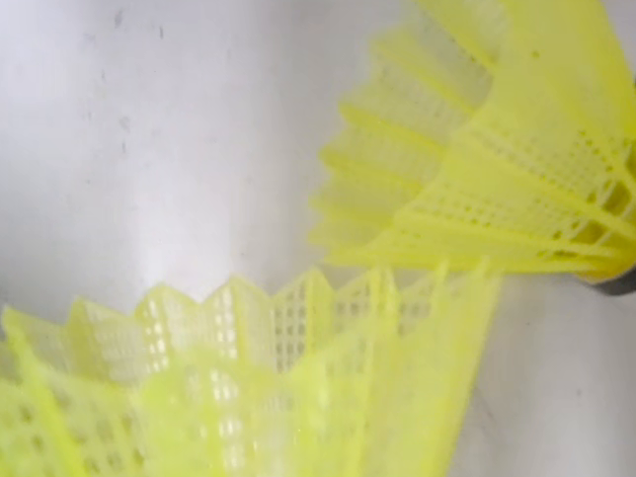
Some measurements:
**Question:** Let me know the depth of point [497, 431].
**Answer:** around 5.5 inches

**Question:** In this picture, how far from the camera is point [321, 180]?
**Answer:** around 5.8 inches

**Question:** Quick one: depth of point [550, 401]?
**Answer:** around 5.6 inches

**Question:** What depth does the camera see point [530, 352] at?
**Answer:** around 5.7 inches

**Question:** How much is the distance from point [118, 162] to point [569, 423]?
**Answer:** around 4.3 inches

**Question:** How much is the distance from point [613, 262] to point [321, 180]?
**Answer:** around 2.3 inches

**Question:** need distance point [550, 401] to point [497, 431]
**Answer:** around 0.5 inches

